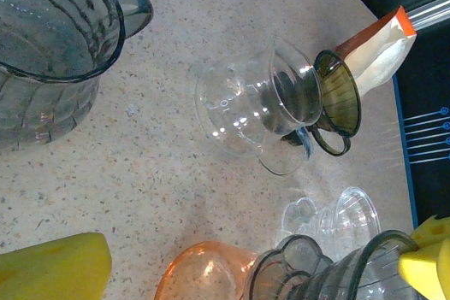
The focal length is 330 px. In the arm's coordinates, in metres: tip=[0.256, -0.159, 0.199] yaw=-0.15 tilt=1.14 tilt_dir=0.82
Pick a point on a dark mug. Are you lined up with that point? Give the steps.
Dark mug: pixel (338, 92)
Where the gripper would land if lowered vertically: (39, 254)
Error right in the image ≈ 0.276 m
Error up in the image ≈ 0.203 m
Image right, in the arm's axes = (cos(yaw), sin(yaw)) = (cos(-0.15), sin(-0.15)) = (0.989, -0.149)
Image up, in the arm's axes = (-sin(yaw), cos(yaw)) = (0.149, 0.989)
Move = error right · image right + error up · image up = 0.276 · (0.989, -0.149) + 0.203 · (0.149, 0.989) = (0.303, 0.160) m
New position = tip + move = (0.256, -0.159) + (0.303, 0.160) = (0.559, 0.001) m
Distance to move = √(0.303² + 0.160²) = 0.343 m
Lined up (within 0.02 m)? 0.343 ≥ 0.02, so no
